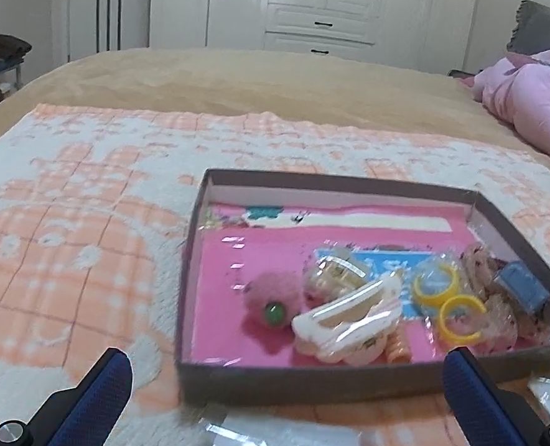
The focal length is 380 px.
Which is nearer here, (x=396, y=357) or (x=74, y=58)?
(x=396, y=357)

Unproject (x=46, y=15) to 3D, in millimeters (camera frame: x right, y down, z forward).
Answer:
(-1859, -1727, 2380)

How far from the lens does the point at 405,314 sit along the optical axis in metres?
0.266

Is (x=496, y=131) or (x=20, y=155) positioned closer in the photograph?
(x=20, y=155)

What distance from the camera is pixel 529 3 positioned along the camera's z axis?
160.9 centimetres

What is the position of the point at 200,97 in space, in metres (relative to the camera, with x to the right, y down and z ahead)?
(-0.149, -0.252, 0.729)

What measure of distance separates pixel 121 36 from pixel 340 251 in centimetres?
311.1

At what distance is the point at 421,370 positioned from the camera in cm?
18.7

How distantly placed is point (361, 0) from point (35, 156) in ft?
8.377

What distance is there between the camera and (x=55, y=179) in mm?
386

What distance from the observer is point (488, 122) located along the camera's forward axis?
37.75 inches

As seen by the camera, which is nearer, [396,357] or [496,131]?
[396,357]

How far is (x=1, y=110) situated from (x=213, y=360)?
76.4cm

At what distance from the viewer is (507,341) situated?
22.0 cm

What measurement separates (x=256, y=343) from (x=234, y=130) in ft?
1.262

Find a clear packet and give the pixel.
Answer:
(285, 443)

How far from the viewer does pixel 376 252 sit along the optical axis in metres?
0.328

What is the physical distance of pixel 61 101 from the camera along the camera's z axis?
681 mm
